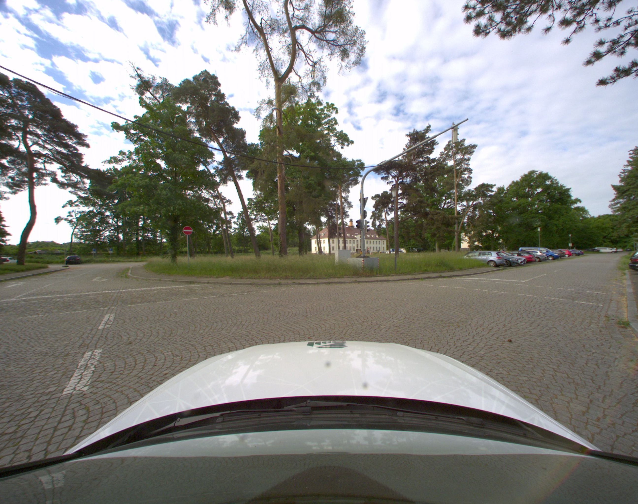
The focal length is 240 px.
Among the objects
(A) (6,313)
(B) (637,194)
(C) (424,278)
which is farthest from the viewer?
(B) (637,194)

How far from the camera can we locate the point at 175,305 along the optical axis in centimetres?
717

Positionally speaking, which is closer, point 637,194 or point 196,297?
point 196,297

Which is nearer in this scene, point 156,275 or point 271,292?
point 271,292

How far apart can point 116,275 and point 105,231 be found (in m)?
78.8

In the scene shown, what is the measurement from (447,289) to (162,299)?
34.6 feet

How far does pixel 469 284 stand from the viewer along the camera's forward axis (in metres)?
10.4

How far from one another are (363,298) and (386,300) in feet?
2.40

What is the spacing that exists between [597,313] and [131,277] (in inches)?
909

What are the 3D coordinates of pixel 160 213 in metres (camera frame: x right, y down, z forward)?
(-13.04, -2.89, 19.14)

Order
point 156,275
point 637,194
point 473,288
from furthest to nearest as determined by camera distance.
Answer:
point 637,194 → point 156,275 → point 473,288

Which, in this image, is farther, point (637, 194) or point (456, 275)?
point (637, 194)

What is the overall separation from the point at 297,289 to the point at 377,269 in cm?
625

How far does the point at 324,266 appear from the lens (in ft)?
49.5

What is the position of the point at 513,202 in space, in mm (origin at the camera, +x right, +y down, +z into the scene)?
(61520, -15467, 77443)

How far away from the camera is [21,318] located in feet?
19.3

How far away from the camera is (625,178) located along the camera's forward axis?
55.1 meters

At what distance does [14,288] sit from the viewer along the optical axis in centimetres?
1174

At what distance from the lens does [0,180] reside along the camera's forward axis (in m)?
26.7

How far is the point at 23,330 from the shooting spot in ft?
16.0

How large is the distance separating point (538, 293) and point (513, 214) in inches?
3094

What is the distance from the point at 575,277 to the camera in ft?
42.5

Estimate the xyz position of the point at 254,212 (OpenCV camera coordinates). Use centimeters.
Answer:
(-786, -424, 2720)
